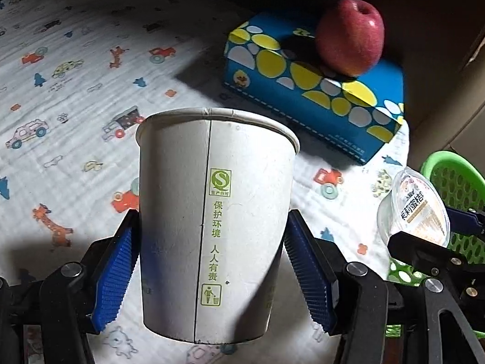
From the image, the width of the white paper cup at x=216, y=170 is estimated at 5.5 cm.
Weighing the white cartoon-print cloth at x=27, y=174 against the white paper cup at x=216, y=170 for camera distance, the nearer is the white paper cup.
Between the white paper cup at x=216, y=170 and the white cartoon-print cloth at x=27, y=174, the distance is 24.0 cm.
